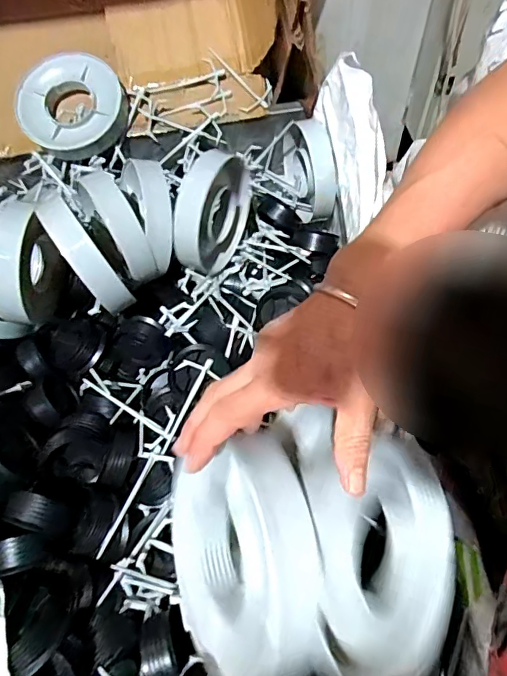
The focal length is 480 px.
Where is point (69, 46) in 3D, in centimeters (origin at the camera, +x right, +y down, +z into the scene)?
(-29.8, -47.2, 76.5)

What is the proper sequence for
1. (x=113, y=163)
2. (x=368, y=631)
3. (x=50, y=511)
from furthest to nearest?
(x=113, y=163)
(x=50, y=511)
(x=368, y=631)

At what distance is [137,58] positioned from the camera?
757 mm

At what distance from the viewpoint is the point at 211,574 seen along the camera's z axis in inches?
13.77

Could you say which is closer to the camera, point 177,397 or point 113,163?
point 177,397

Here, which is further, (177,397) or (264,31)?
(264,31)

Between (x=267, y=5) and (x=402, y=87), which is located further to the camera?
(x=402, y=87)

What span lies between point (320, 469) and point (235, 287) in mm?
377

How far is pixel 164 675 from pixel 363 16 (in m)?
0.838

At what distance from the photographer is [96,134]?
2.353ft

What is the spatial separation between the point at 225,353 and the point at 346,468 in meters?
0.364

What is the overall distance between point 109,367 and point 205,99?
443 millimetres

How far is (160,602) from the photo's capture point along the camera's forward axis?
0.561 metres

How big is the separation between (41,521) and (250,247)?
1.505 feet

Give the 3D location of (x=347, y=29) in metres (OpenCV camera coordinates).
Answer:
(0.141, -0.460, 0.678)

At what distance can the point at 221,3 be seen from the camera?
2.374 feet

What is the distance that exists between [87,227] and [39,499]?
1.298 ft

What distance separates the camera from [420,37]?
691 mm

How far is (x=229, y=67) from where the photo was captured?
746mm

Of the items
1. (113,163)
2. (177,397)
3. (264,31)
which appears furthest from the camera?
(113,163)

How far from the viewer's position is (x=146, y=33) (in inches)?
29.45

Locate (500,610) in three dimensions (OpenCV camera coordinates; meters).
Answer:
(0.171, 0.188, 0.331)

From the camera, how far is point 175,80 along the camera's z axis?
2.496 feet
